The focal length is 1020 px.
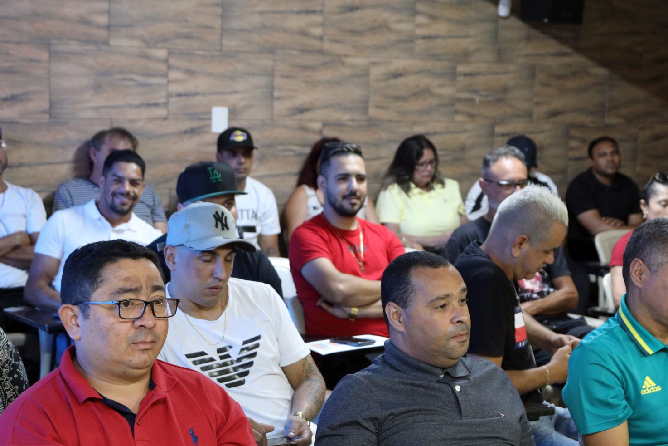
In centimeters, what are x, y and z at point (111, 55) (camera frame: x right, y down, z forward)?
(-124, -93, 587)

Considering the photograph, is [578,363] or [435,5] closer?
[578,363]

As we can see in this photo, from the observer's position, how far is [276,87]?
21.0 ft

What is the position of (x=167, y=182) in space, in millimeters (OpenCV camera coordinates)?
(-971, -236, 6091)

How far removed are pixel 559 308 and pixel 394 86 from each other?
2.67 meters

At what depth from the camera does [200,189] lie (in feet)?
13.7

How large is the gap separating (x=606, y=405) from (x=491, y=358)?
1.63 ft

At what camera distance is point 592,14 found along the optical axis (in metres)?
7.71

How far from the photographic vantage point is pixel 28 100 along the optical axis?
18.5ft

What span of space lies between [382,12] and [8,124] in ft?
8.26

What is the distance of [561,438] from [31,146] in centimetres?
365

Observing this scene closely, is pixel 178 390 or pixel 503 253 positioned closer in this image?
pixel 178 390

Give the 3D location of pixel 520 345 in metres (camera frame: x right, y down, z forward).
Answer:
(0.57, 0.38, 3.08)

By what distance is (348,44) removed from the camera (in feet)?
21.8

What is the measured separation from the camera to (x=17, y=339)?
4804mm

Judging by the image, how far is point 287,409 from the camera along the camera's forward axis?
297 cm

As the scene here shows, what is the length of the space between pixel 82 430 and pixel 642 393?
139 centimetres

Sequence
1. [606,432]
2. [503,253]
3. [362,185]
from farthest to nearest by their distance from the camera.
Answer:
1. [362,185]
2. [503,253]
3. [606,432]

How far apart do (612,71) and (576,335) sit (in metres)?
3.82

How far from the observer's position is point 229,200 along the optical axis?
14.3 ft

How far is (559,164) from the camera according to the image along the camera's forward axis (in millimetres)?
7635

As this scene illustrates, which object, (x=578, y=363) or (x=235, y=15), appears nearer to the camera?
(x=578, y=363)

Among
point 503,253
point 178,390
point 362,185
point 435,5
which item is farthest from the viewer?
point 435,5
